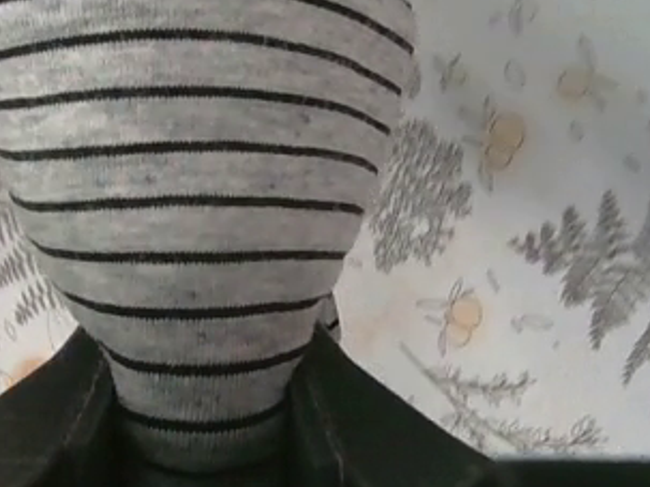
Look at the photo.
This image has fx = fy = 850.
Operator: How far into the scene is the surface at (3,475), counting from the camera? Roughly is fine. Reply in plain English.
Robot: The surface at (3,475) lies at roughly 7 cm from the camera.
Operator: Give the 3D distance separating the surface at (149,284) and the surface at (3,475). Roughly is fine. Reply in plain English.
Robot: The straight-line distance between the surface at (149,284) and the surface at (3,475) is 3 cm.
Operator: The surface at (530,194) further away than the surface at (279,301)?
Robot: Yes.
